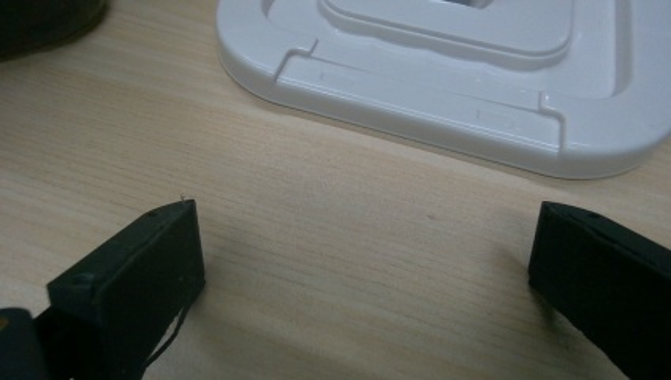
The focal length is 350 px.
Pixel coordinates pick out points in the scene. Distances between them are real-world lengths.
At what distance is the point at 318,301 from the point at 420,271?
2.9cm

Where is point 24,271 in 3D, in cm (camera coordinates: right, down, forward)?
(-8.8, 2.3, 9.7)

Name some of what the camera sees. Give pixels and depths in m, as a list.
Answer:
- white lid (443,72): 0.122 m

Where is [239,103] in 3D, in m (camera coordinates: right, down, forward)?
(-0.035, -0.031, 0.125)

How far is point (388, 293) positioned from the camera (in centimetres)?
9.4

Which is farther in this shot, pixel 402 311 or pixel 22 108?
pixel 22 108

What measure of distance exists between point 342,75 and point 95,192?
8.8 cm

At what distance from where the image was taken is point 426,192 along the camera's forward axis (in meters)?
0.11

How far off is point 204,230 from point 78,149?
0.184ft

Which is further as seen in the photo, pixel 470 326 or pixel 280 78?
pixel 280 78

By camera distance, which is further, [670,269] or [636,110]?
[636,110]

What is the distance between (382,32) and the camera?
12.8cm

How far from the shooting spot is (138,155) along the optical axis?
0.376 ft

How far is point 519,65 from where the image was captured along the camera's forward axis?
122mm

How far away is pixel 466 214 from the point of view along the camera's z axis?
0.10 m

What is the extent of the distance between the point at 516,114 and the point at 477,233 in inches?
1.59

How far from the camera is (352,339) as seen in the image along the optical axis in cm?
8.9

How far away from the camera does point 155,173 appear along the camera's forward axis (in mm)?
112
